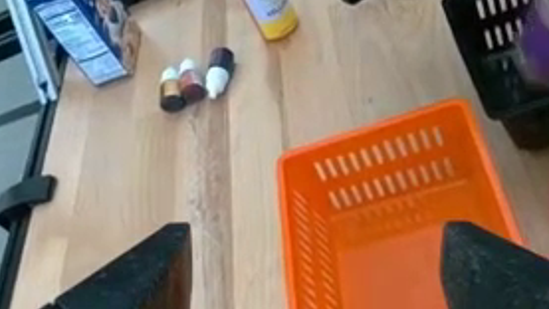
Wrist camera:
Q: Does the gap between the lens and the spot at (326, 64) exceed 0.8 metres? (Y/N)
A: N
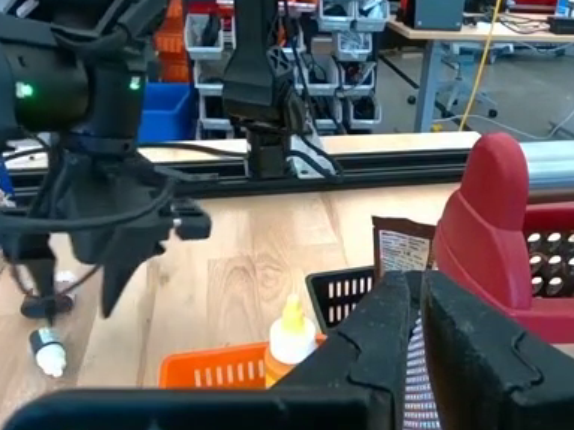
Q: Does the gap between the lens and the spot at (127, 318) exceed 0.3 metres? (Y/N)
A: Y
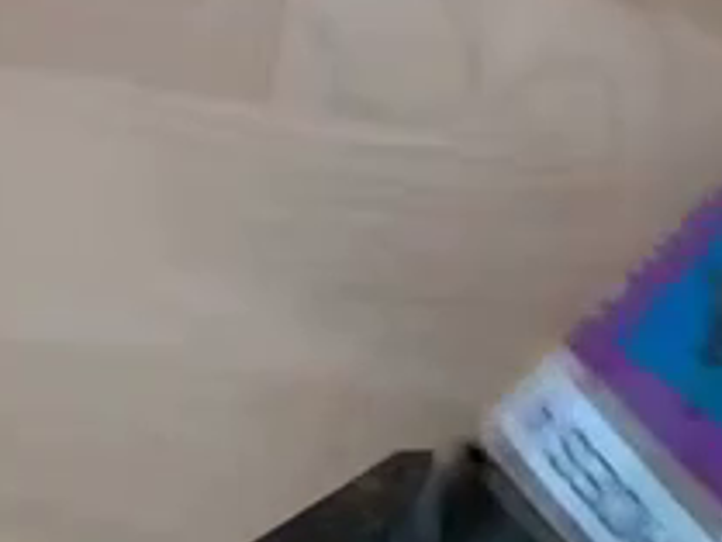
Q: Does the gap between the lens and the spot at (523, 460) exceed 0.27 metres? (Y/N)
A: N
